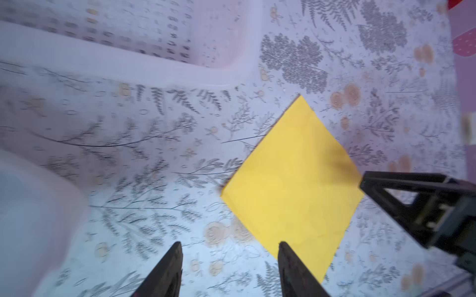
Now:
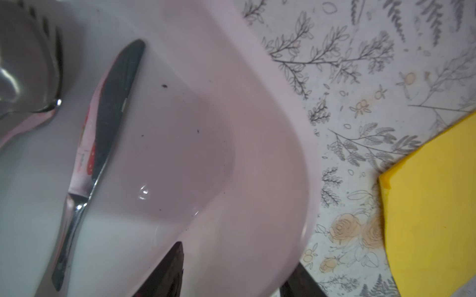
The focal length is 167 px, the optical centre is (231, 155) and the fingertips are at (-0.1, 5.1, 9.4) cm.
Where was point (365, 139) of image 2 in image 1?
[201, 170]
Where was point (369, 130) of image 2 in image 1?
[201, 164]
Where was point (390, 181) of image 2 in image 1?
[228, 191]
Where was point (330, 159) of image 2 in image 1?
[181, 189]
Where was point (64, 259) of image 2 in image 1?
out of view
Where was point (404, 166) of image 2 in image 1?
[235, 178]
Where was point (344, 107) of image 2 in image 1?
[176, 156]
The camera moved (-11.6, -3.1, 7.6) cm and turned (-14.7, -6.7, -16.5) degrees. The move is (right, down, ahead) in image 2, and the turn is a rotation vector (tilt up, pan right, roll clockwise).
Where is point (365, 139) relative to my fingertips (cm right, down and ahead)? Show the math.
Same point in image 1: (201, 170)
Lens distortion: small
With the camera's turn undone = (201, 170) rotated by (14.7, 6.7, 16.5) degrees = (224, 121)
Disparity in x = 224 - 365 = -141 px
Pixels from centre = 224 - 231 = -7 px
Depth = (focal length · move right - pixels from centre · move ahead) / disparity = (167 · (-11.6) - (-7) · 7.6) / (-141) = (-1937.2 - (-53.2)) / (-141) = -1884 / (-141) = 13.4 cm
Right of the camera ≈ 10.9 cm
Down from the camera ≈ -1.2 cm
Offset = (right, down, depth) - fingertips = (10.9, -1.2, 13.4) - (-0.1, 5.1, 9.4) = (11.0, -6.3, 4.0) cm
Would closing now pinch that exact spot? no
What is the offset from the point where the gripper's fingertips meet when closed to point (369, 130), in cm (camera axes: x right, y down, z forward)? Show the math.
Same point in image 1: (201, 164)
Lens distortion: small
With the camera's turn undone = (201, 164) rotated by (14.7, 6.7, 16.5) degrees = (225, 115)
Disparity in x = 225 - 369 = -144 px
Pixels from centre = 225 - 231 = -6 px
Depth = (focal length · move right - pixels from centre · move ahead) / disparity = (167 · (-11.6) - (-6) · 7.6) / (-144) = (-1937.2 - (-45.6)) / (-144) = -1891.6 / (-144) = 13.1 cm
Right of the camera ≈ 11.0 cm
Down from the camera ≈ -1.8 cm
Offset = (right, down, depth) - fingertips = (11.0, -1.8, 13.1) - (-0.1, 5.1, 9.4) = (11.1, -6.9, 3.7) cm
Would closing now pinch that exact spot? no
